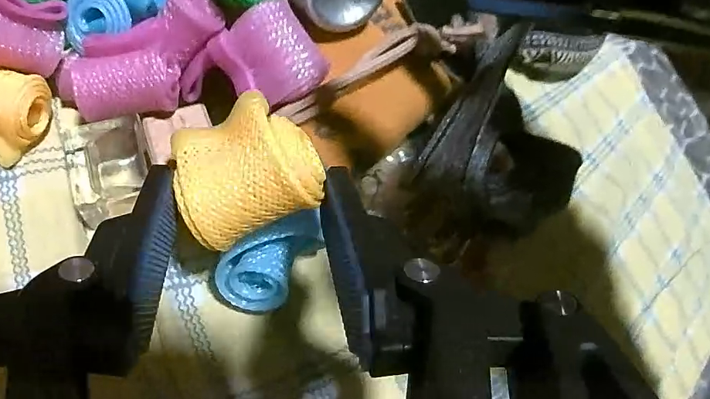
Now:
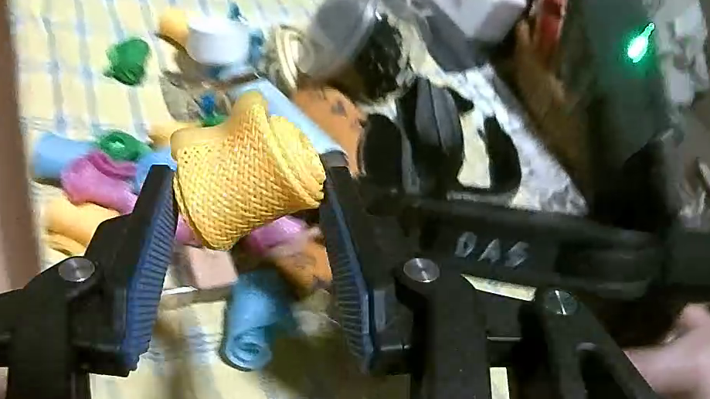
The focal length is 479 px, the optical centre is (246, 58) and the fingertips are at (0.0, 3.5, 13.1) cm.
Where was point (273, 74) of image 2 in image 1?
out of view
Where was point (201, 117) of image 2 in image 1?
out of view
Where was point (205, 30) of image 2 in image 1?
out of view
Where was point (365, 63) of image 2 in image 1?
out of view
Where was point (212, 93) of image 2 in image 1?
out of view
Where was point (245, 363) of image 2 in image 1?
[246, 304]
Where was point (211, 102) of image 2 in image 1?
out of view
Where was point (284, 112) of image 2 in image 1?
out of view
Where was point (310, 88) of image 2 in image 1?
out of view
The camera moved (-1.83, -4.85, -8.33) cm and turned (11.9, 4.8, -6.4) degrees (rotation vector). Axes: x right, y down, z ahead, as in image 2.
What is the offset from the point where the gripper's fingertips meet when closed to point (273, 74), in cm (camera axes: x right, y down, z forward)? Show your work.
In image 1: out of view, so can't triangulate
Depth by eye ≈ 34.7 cm
Right of the camera = (x - centre x) * depth / focal length = (273 - 246) * 34.7 / 479 = 2.0 cm
Down from the camera = (y - centre y) * depth / focal length = (74 - 58) * 34.7 / 479 = 1.2 cm
Offset = (right, down, depth) - fingertips = (2.0, 1.2, 34.7) - (0.0, 3.5, 13.1) = (2.0, -2.3, 21.6) cm
Between the fingers? no
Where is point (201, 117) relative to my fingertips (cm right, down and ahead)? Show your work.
In image 1: out of view, so can't triangulate
Depth by eye ≈ 30.5 cm
Right of the camera = (x - centre x) * depth / focal length = (201 - 246) * 30.5 / 479 = -2.9 cm
Down from the camera = (y - centre y) * depth / focal length = (117 - 58) * 30.5 / 479 = 3.8 cm
Offset = (right, down, depth) - fingertips = (-2.9, 3.8, 30.5) - (0.0, 3.5, 13.1) = (-2.9, 0.3, 17.4) cm
Between the fingers? no
